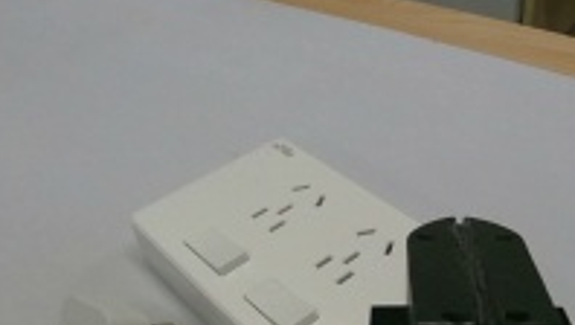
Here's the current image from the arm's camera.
Prompt: Next: pixel x=358, y=71 or pixel x=347, y=172, which is closer to the camera?
Response: Pixel x=347, y=172

Prompt: How far is pixel x=152, y=114 from me, looking through this camera? Measure in centimetres.
Response: 41.0 cm

Prompt: Work out how far pixel x=10, y=1 is from the camera's viewpoint. Measure in centimetres.
Response: 59.8 cm

Prompt: Does pixel x=76, y=76 sit beyond the 30 cm mark from the camera?
Response: Yes

Prompt: distance camera pixel x=274, y=39
Measure in centimetres.
Response: 47.6 cm

Prompt: please estimate depth for pixel x=550, y=245
Measure in centimetres.
Response: 27.0 cm

Prompt: How distant is pixel x=76, y=76 from pixel x=10, y=1? Measure in centimetres.
Response: 17.6 cm

